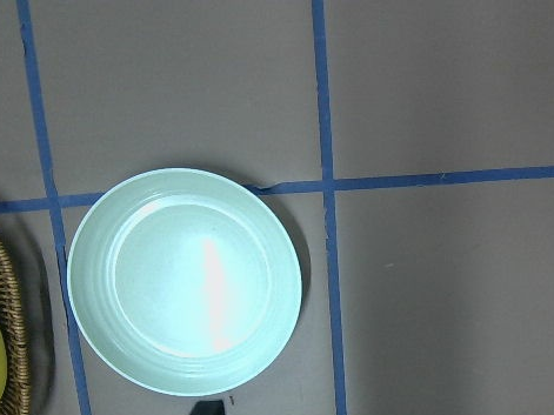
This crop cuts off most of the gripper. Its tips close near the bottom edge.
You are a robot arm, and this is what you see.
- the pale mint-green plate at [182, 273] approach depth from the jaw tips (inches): 12.7
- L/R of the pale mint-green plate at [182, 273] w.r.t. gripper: left
